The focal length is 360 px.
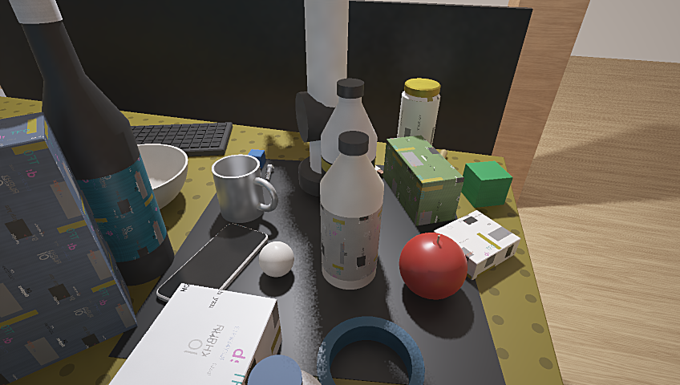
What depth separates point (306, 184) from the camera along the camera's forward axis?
0.579 meters

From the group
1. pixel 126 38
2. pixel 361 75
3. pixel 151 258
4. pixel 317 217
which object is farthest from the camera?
pixel 126 38

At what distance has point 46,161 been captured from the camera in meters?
0.267

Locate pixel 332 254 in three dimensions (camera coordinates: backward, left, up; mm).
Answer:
(-406, 9, -70)

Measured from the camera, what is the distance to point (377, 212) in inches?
14.93

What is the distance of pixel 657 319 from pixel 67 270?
161.5 centimetres

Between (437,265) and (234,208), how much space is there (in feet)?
0.959

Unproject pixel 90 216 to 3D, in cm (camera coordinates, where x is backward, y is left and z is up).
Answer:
(-34.0, 23.6, -2.3)

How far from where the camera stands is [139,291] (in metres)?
0.425

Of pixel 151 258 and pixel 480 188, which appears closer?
pixel 151 258

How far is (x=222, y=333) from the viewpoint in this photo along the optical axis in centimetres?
30.7

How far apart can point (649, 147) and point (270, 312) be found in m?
2.807

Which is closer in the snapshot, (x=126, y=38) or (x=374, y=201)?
(x=374, y=201)

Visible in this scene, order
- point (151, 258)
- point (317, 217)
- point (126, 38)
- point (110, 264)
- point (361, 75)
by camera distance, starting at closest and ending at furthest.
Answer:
point (110, 264) < point (151, 258) < point (317, 217) < point (361, 75) < point (126, 38)

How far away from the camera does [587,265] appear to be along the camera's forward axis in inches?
55.19

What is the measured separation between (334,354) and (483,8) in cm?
70.5

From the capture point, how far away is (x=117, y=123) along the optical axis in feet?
1.146

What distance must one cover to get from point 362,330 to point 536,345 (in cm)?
18.3

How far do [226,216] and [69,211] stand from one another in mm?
243

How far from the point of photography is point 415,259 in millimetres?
390

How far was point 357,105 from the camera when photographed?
0.398 m

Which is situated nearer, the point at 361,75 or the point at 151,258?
the point at 151,258

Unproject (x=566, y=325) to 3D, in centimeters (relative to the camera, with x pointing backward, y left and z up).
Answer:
(-118.0, -74.4, -43.6)
